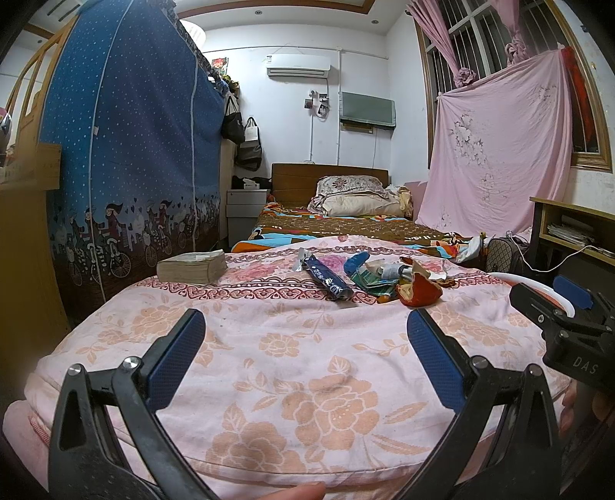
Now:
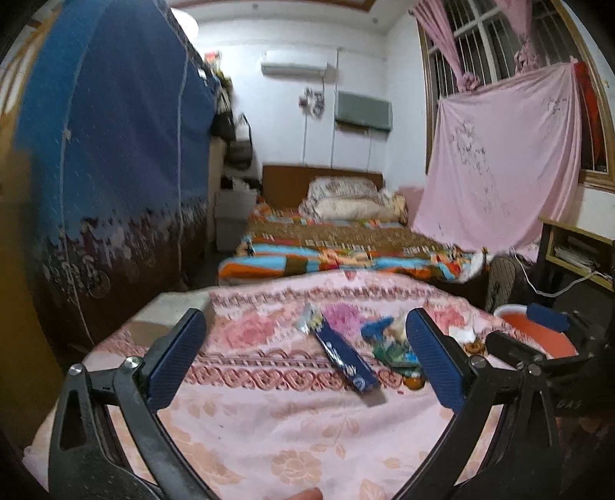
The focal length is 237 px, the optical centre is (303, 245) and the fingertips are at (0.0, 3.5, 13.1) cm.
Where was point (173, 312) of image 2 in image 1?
[194, 257]
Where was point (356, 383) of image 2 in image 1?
[332, 288]
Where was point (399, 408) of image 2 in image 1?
[369, 311]
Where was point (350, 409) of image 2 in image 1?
[328, 311]
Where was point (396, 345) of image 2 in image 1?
[371, 273]
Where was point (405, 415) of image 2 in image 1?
[374, 317]
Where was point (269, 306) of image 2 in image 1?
[272, 258]
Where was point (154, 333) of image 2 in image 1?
[177, 270]
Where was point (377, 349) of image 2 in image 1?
[354, 275]
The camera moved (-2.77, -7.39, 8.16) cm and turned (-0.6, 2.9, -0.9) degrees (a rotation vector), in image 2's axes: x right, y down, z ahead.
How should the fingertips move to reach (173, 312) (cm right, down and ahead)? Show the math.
In image 1: (194, 257)
Lens distortion: too large to triangulate
Depth by eye ≈ 26.1 cm
Right of the camera ≈ -16.5 cm
Down from the camera ≈ 8.6 cm
Offset = (right, down, depth) - fingertips = (-16.5, 8.6, 26.1) - (0.0, 3.5, 13.1) = (-16.5, 5.1, 13.0) cm
Between the fingers? no
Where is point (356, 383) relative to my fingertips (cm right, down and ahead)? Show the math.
In image 1: (332, 288)
Lens distortion: too large to triangulate
Depth by eye ≈ 17.8 cm
Right of the camera ≈ 4.6 cm
Down from the camera ≈ 12.0 cm
Offset = (right, down, depth) - fingertips = (4.6, 12.0, 17.8) - (0.0, 3.5, 13.1) = (4.6, 8.5, 4.7) cm
Between the fingers? no
